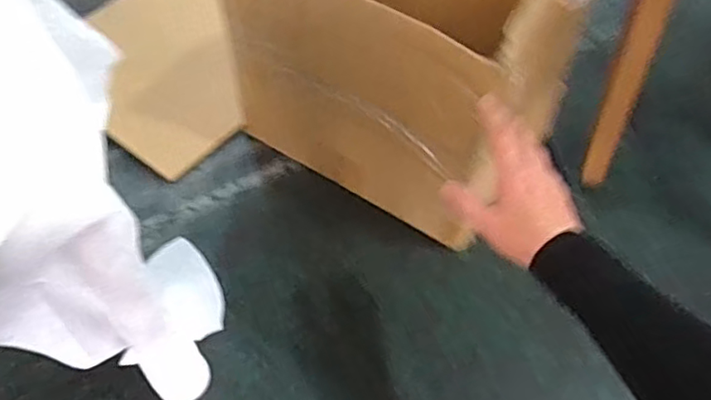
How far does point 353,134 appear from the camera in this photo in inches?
34.84

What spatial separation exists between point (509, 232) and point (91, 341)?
450mm

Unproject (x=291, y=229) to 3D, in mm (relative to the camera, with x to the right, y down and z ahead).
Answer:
(-102, 45, 925)

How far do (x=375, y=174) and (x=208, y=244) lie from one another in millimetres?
277

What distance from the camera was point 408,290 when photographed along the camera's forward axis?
2.884ft

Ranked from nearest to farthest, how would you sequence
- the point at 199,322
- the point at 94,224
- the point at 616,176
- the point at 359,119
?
the point at 94,224 → the point at 199,322 → the point at 359,119 → the point at 616,176

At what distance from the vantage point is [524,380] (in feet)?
2.621

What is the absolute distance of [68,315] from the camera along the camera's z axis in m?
0.607

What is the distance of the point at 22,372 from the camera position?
76.3 cm

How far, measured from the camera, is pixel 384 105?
815 millimetres

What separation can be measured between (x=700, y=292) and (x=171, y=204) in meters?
0.794

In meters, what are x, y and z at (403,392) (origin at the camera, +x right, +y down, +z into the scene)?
(0.058, 0.244, 0.796)

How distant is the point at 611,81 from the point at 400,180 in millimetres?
329

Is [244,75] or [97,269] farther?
[244,75]

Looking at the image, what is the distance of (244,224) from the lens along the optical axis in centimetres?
93.2

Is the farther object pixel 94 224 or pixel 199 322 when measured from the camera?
pixel 199 322

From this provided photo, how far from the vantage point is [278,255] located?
903 mm

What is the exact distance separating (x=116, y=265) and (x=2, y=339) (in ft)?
0.518

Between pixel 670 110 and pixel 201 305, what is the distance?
883mm

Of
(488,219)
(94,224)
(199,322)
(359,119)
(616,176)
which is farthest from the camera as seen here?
(616,176)

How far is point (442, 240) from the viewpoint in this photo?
2.946 ft

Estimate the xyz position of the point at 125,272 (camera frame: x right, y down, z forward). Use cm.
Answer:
(-21.5, 6.7, 54.8)
